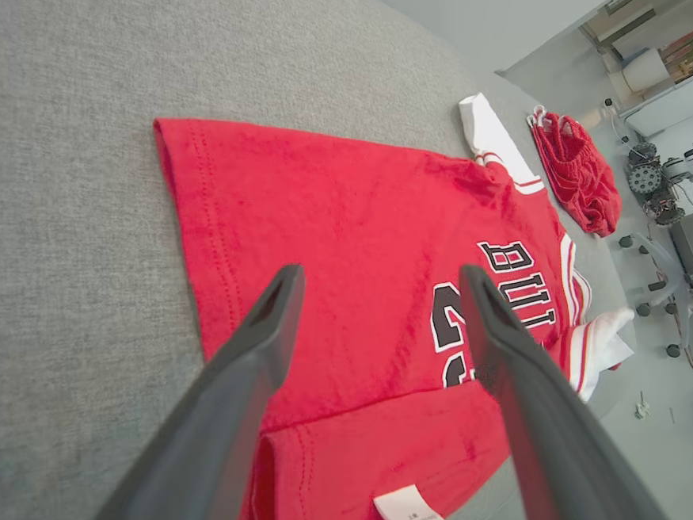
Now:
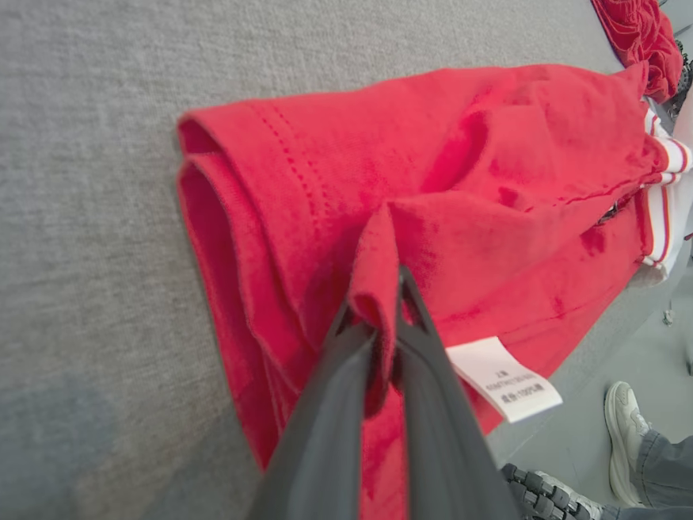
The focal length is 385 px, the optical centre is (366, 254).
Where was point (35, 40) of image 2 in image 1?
[138, 315]
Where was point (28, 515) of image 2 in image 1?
out of view
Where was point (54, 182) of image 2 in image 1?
[141, 398]
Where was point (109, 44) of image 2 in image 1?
[177, 309]
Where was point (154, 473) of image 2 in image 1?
out of view
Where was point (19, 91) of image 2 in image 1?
[128, 347]
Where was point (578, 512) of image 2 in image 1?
out of view
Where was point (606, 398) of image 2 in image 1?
hidden
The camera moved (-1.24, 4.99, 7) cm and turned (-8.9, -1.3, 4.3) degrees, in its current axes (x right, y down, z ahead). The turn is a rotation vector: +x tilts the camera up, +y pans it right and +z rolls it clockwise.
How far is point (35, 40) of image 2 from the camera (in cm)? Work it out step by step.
Same point in image 1: (138, 315)
Lens distortion: too large to triangulate
Depth by eye ≈ 7.5 cm
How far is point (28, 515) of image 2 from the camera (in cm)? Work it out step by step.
Same point in image 1: out of view, so can't triangulate
Depth by eye ≈ 6.7 cm
